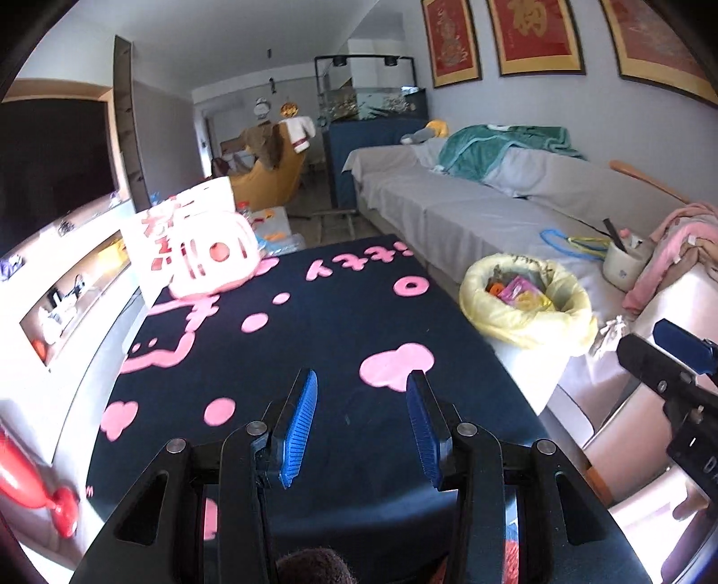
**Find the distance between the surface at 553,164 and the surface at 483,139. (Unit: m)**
0.607 m or so.

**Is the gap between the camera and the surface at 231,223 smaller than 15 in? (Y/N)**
N

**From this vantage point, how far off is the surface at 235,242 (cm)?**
Close to 47.3 cm.

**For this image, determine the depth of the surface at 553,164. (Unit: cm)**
It's 97.0 cm away.

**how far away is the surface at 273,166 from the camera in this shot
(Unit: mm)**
Its depth is about 1840 mm.

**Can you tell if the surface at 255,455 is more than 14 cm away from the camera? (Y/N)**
N

